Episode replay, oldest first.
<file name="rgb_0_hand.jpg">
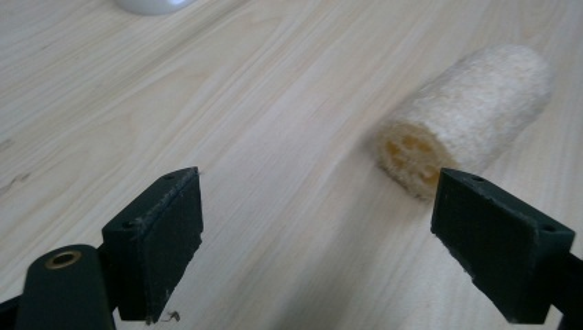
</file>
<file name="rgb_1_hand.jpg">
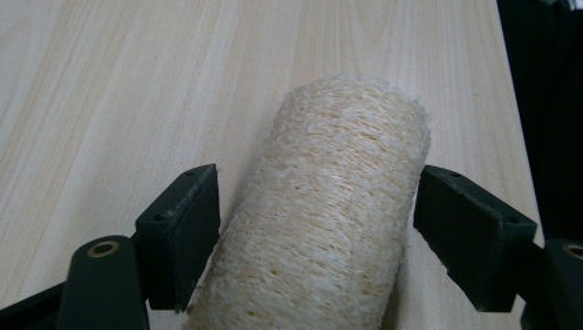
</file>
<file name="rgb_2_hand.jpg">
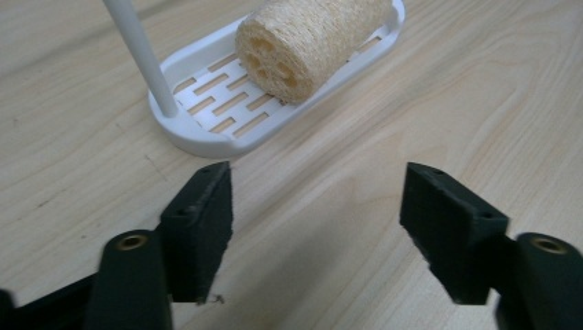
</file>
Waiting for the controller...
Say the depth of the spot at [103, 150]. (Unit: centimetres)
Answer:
Around 14.8 centimetres
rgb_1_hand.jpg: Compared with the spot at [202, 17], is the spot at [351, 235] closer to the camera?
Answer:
Yes
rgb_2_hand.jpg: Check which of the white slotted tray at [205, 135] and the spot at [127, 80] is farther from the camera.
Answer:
The spot at [127, 80]
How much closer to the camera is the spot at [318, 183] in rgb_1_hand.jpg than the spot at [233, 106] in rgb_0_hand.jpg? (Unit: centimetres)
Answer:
11.2 centimetres
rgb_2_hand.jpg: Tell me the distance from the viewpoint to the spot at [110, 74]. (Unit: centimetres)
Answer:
Around 16.9 centimetres
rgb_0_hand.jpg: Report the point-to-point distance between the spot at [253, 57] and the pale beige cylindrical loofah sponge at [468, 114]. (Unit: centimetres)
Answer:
Around 14.0 centimetres
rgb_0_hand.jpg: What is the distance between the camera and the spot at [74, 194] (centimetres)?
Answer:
Around 14.9 centimetres
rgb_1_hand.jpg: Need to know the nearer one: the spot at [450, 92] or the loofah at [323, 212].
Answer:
The loofah at [323, 212]
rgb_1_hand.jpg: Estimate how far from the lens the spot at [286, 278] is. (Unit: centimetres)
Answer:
Around 6.3 centimetres
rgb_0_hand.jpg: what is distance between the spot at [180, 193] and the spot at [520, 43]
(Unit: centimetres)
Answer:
Around 27.2 centimetres
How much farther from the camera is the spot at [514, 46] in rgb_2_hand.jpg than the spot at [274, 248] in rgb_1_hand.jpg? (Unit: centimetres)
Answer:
13.4 centimetres
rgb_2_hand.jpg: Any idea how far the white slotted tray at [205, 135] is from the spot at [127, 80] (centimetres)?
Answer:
Around 7.0 centimetres
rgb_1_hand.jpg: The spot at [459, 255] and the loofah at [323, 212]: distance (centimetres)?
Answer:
Around 3.9 centimetres
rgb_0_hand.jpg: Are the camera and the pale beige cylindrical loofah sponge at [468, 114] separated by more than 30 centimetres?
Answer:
No
